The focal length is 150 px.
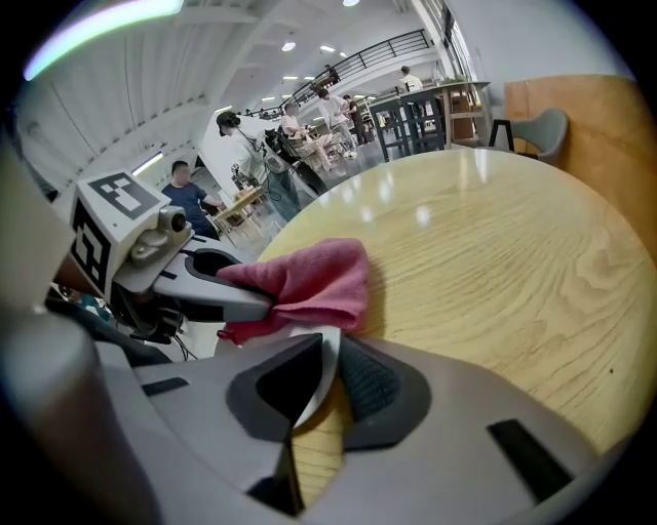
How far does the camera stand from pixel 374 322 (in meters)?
0.111

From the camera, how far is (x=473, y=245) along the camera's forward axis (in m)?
0.109

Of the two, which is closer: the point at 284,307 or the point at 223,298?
the point at 223,298

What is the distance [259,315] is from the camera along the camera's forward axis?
0.120m

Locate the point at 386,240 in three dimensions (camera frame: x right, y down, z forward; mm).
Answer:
(62, -17, 165)

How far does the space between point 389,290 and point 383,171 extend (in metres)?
0.300

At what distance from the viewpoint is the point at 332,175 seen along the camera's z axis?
9.050ft

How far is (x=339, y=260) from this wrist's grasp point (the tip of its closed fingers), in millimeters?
60

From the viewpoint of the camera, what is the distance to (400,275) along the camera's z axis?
0.421 feet

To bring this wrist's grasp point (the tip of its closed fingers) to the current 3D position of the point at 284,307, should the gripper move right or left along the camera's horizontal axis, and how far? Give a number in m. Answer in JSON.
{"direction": "left", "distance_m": 0.033}

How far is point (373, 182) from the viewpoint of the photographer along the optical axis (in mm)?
295

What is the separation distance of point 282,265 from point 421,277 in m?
0.121

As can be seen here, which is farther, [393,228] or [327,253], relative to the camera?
[393,228]

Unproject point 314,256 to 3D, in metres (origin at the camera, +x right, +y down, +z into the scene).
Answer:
(-0.014, 0.001, 0.133)

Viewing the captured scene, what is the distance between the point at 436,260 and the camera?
12.0 cm

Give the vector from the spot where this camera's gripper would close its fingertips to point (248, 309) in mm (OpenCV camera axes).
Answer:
(-59, -9, 6)

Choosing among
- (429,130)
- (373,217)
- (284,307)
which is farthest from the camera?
(429,130)

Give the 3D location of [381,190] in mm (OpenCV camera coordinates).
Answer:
(91, -116, 255)

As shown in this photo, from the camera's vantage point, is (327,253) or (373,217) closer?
(327,253)

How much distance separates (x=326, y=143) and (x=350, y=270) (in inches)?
136.62

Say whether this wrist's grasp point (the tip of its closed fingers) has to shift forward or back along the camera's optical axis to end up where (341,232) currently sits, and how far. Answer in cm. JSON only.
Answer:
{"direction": "forward", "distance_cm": 11.0}

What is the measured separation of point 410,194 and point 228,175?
4.988 meters

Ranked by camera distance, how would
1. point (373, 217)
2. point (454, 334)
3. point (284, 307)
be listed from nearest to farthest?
point (454, 334) < point (284, 307) < point (373, 217)

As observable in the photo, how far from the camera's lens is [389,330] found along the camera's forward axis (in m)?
0.101

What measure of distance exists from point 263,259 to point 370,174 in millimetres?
301

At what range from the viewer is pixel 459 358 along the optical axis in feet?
0.220

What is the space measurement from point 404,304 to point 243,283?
13.6cm
